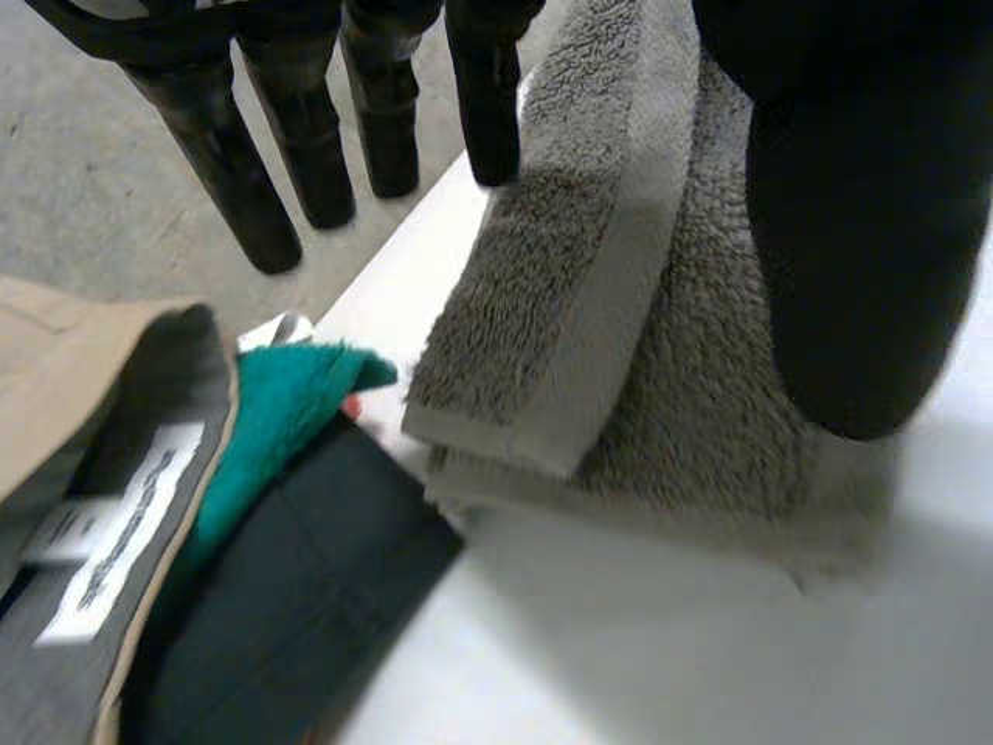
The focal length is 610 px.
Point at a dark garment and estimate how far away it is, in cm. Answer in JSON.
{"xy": [343, 550], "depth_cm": 16.4}
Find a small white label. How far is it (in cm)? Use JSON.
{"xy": [95, 589], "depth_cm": 15.3}
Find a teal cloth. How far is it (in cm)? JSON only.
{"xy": [295, 387], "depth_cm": 18.8}
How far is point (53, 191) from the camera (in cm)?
46.4
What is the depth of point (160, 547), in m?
0.160
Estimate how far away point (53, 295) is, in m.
0.229
